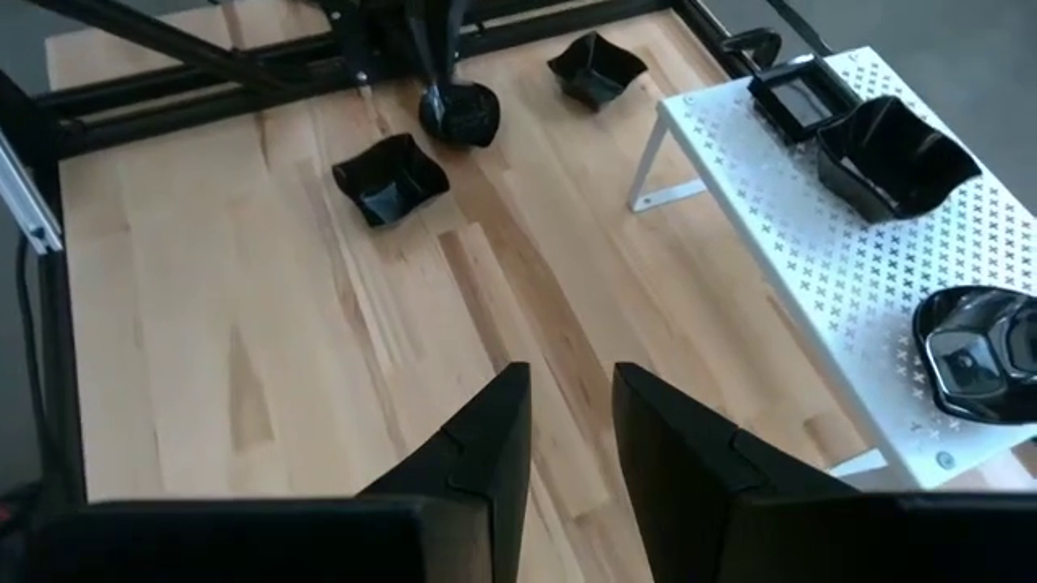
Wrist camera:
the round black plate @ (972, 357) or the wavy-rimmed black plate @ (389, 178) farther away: wavy-rimmed black plate
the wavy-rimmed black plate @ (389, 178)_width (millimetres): 84
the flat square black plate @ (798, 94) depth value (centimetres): 40
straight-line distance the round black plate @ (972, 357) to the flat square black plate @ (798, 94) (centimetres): 22
